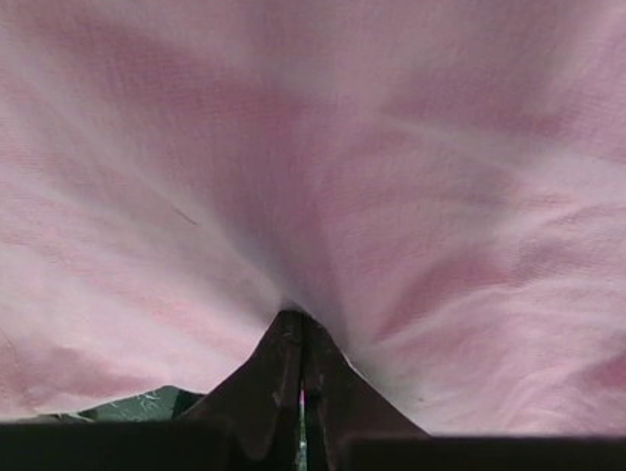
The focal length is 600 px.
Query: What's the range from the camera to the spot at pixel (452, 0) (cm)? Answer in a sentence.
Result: From the viewpoint of this photo, the spot at pixel (452, 0) is 6.7 centimeters away.
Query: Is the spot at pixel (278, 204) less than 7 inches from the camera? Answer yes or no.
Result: Yes.
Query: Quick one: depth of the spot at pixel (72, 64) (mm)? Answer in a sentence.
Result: Measured from the camera, the spot at pixel (72, 64) is 84 millimeters away.
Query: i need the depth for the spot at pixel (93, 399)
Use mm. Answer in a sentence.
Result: The range from the camera to the spot at pixel (93, 399) is 190 millimeters.
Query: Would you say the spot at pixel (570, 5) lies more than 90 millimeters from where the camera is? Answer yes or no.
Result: No.
